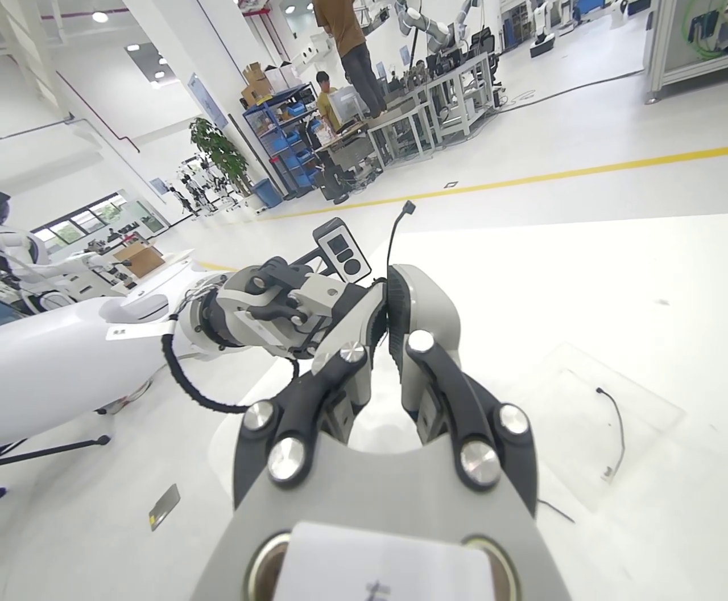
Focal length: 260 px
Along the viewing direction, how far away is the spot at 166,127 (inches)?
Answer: about 214.3in
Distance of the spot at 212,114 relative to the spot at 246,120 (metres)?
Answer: about 0.671m
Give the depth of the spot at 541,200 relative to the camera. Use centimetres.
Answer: about 172.4cm
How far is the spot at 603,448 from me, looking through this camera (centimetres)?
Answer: about 21.9cm
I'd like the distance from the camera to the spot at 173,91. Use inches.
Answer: about 209.2in
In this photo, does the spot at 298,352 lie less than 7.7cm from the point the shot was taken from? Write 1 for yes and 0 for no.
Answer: 0
